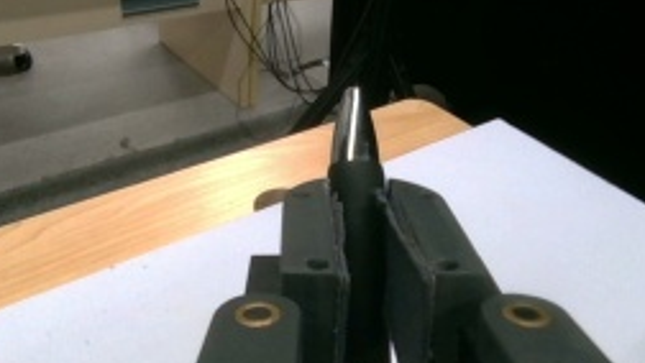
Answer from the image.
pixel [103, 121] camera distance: 156 cm
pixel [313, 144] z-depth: 53 cm
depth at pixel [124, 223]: 41 cm
